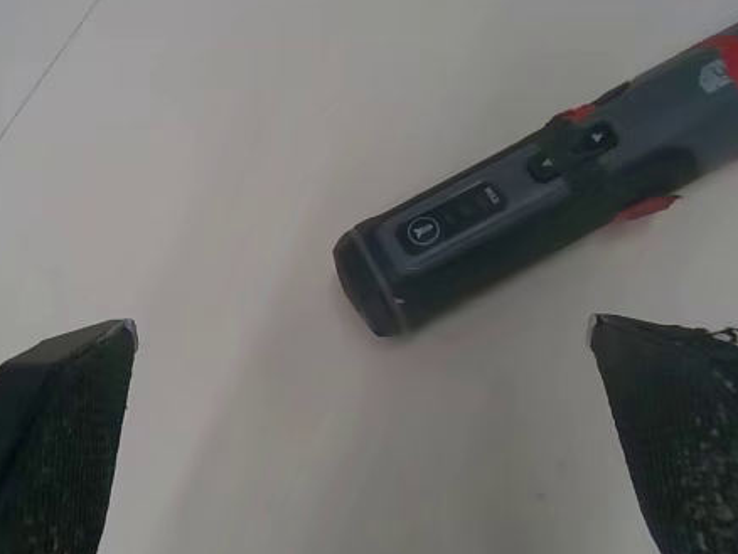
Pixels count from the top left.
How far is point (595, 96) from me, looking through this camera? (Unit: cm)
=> 20.5
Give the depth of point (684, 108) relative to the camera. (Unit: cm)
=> 17.2
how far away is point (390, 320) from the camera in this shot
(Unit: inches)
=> 6.7
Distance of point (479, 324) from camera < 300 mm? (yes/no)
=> Yes
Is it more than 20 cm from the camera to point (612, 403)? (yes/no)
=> No
